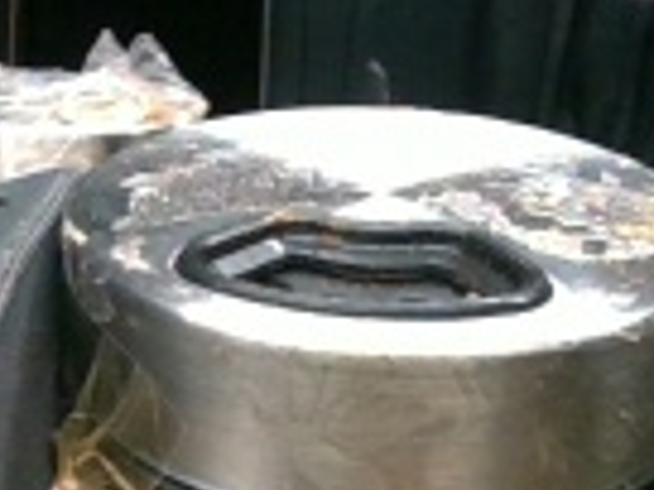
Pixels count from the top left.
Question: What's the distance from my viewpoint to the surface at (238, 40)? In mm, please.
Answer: 1484 millimetres

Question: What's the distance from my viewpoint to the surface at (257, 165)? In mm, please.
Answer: 95 millimetres

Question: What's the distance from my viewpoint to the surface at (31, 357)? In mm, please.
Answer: 80 millimetres

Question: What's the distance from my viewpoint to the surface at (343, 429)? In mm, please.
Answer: 69 millimetres

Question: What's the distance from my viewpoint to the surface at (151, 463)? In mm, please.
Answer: 75 millimetres

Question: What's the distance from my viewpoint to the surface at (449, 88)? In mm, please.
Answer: 1978 millimetres

